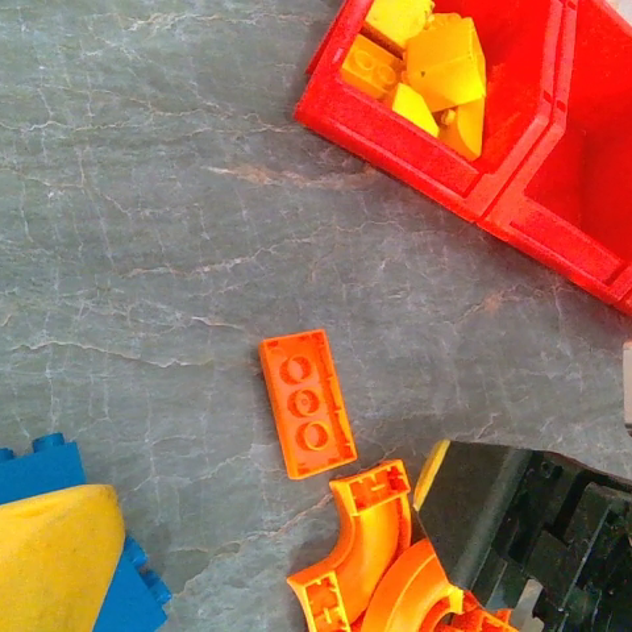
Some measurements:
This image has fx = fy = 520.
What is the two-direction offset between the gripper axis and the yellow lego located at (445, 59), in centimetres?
4.0 cm right, 7.6 cm up.
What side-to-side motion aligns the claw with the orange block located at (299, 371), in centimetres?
3.4 cm left.
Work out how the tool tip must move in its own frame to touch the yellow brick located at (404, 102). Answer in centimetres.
1.8 cm right, 5.4 cm up, 24.6 cm forward.
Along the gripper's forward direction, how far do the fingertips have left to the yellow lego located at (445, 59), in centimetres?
25.4 cm.
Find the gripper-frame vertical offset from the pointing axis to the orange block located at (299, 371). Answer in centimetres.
5.8 cm down.
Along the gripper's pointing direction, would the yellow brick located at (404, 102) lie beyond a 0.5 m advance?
Nope.
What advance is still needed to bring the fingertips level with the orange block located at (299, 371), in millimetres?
139 mm.
